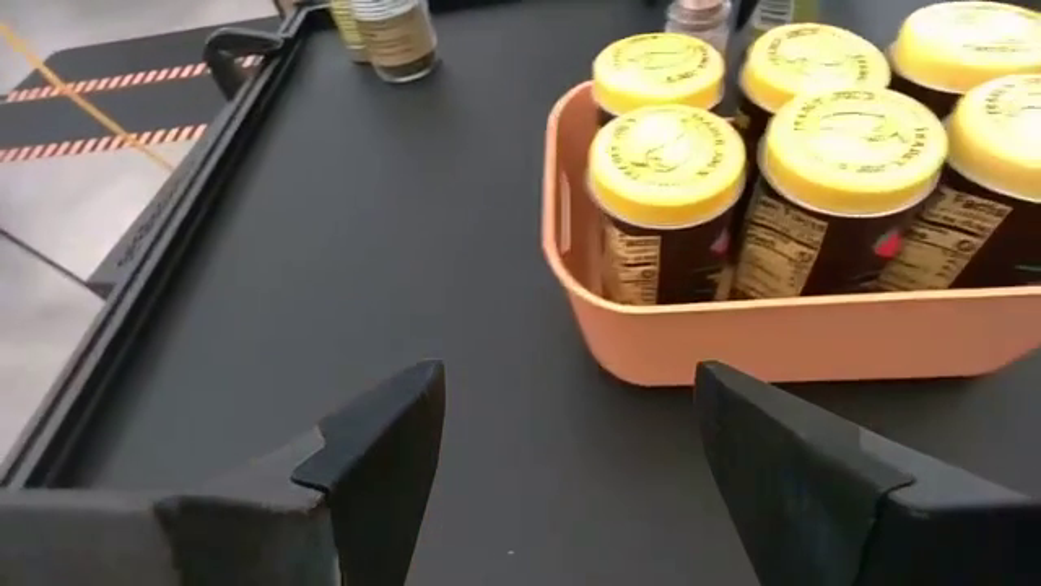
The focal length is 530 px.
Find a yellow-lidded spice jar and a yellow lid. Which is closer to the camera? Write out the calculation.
Yellow-lidded spice jar: pixel (667, 152), depth ≈ 17.0 cm
Yellow lid: pixel (659, 67), depth ≈ 20.0 cm
Compare the depths: 17.0 < 20.0
Answer: yellow-lidded spice jar
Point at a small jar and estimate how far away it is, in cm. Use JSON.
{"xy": [966, 43], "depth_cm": 18.0}
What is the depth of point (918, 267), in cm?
19.3
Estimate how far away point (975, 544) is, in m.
0.048
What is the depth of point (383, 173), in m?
0.371
